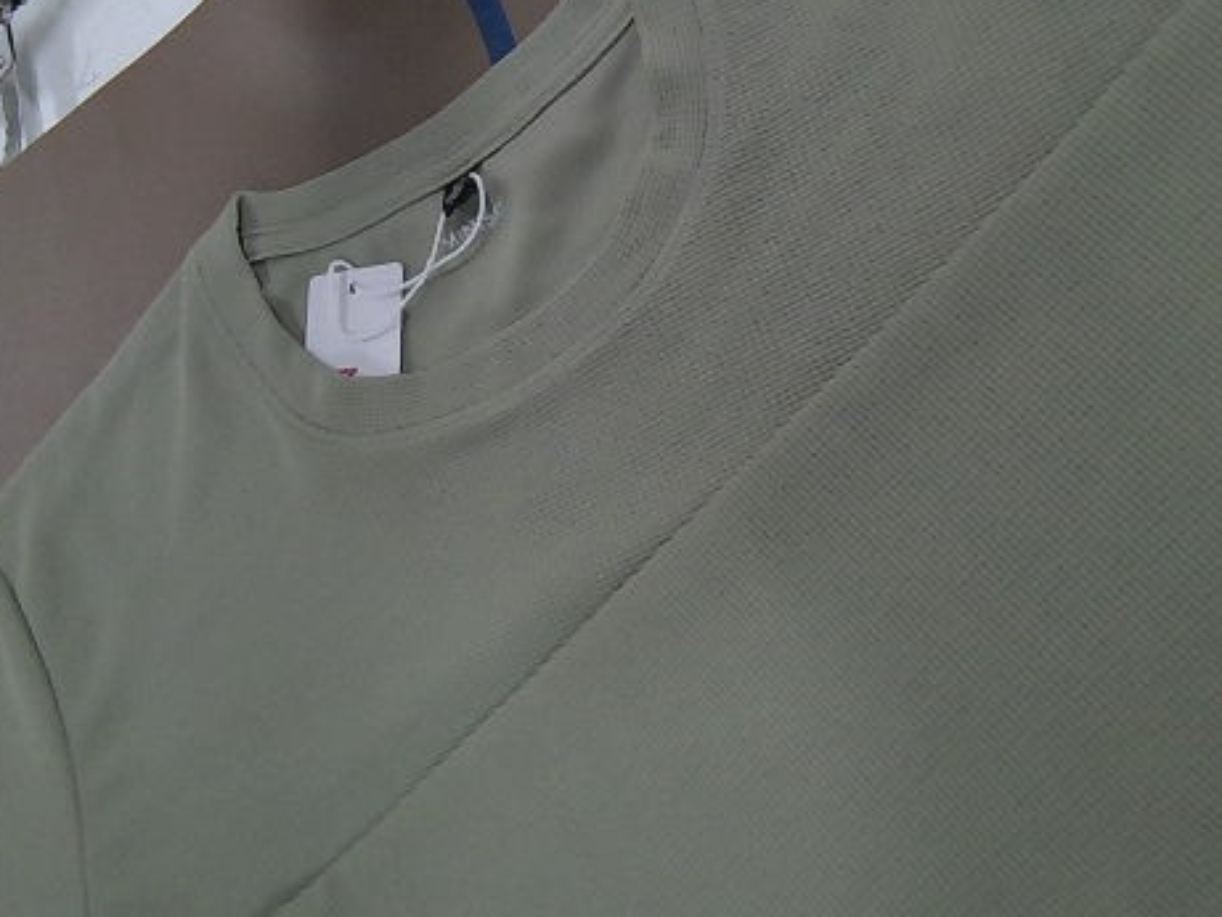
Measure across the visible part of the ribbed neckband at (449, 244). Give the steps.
Actual size ≈ 18.2 cm
Endpoints: (268, 385), (710, 43)
Size in the image = sqrt((710 - 268)^2 + (385 - 43)^2) = 559 px
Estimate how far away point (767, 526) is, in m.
0.32
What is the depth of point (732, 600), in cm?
32.1
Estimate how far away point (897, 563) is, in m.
0.30
